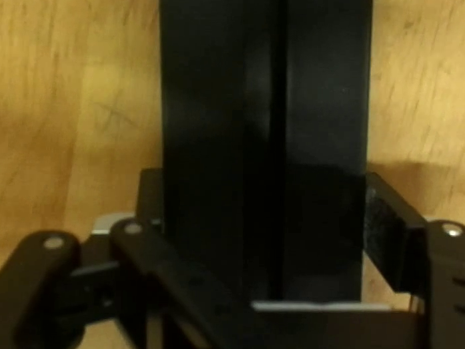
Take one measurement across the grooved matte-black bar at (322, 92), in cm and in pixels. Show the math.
Real span ≈ 2.3 cm
Edges: (286, 91), (367, 95)
Apparent span = √((367 - 286)² + (95 - 91)²) = 81 px
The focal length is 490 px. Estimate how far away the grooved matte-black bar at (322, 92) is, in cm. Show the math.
Depth = focal length × real span / apparent span = 490 × 2.3 / 81 = 13.9 cm
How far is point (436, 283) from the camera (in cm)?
9.2
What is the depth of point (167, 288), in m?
0.09
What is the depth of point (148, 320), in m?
0.10
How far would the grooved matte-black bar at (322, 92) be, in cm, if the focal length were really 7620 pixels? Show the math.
Depth = focal length × real span / apparent span = 7620 × 2.3 / 81 = 216.4 cm
